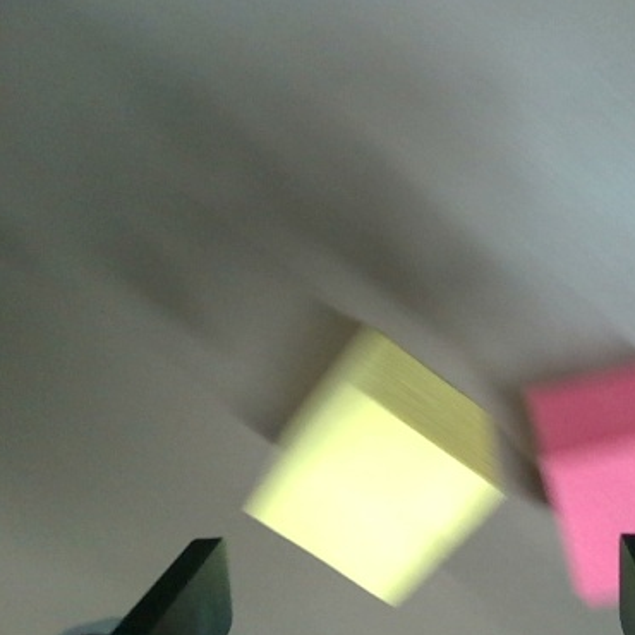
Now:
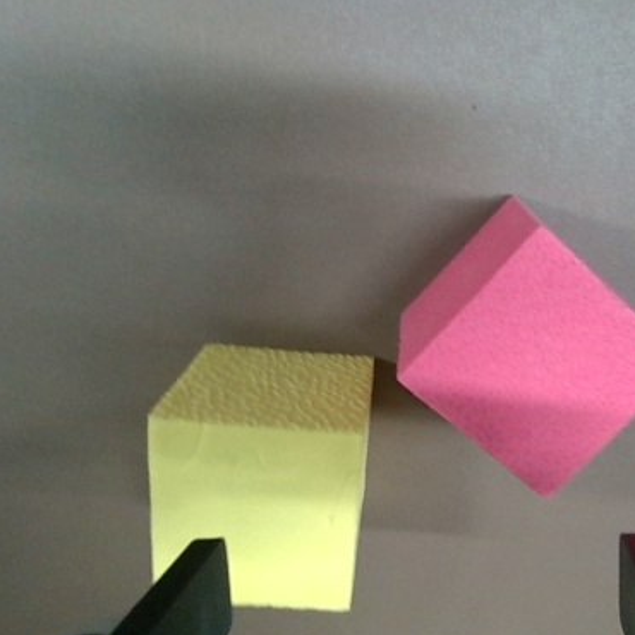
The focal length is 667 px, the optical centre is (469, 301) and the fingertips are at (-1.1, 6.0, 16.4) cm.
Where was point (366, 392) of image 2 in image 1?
[495, 451]
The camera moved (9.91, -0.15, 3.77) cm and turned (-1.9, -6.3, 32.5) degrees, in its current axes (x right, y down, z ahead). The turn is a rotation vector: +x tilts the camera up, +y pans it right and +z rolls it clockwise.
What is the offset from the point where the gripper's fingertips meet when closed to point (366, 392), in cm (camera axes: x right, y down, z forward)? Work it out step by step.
In image 1: (495, 451)
Lens distortion: small
Corrected for the turn = (495, 451) rotated by (1.9, 6.3, -32.5) degrees = (636, 373)
Parallax in x = 636 - 366 = 270 px
Pixels from centre = 636 - 469 = 167 px
Depth = (focal length * move right - pixels from centre * move ahead) / parallax = (667 * 9.91 - 167 * 3.77) / 270 = (6609.97 - 629.59) / 270 = 5980.38 / 270 = 22.1 cm
Right of the camera = (x - centre x) * depth / focal length = (366 - 469) * 22.1 / 667 = -3.4 cm
Down from the camera = (y - centre y) * depth / focal length = (392 - 301) * 22.1 / 667 = 3.0 cm
Offset = (right, down, depth) - fingertips = (-3.4, 3.0, 22.1) - (-1.1, 6.0, 16.4) = (-2.3, -3.0, 5.7) cm
Would the fingertips close on that exact spot? no
